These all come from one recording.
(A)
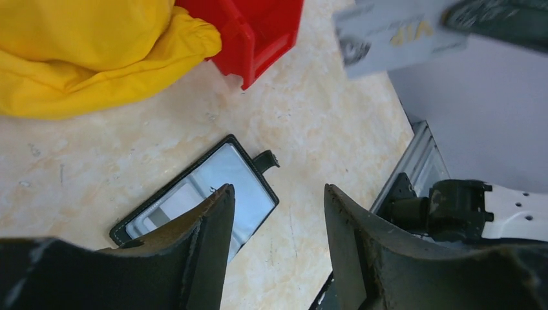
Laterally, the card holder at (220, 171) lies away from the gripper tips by 62mm to the left.
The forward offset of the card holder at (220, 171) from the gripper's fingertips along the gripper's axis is 96mm.
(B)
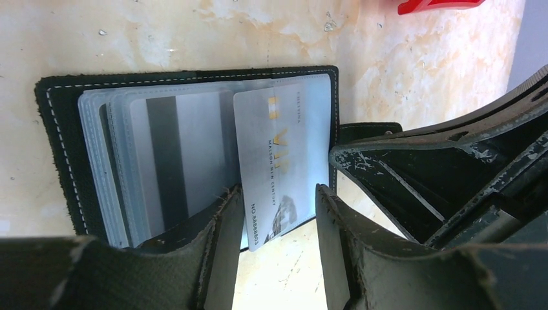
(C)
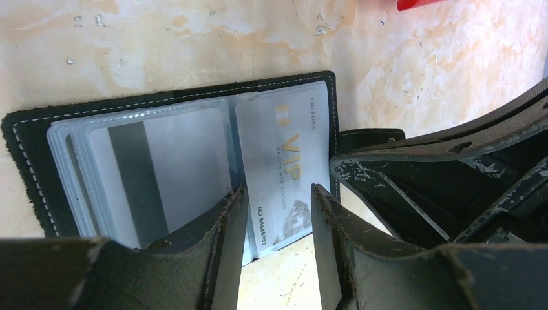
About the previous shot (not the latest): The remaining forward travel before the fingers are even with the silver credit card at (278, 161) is 18mm.
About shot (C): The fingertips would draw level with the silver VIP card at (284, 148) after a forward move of 25mm.
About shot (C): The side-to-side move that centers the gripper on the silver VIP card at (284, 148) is 3mm to the right.
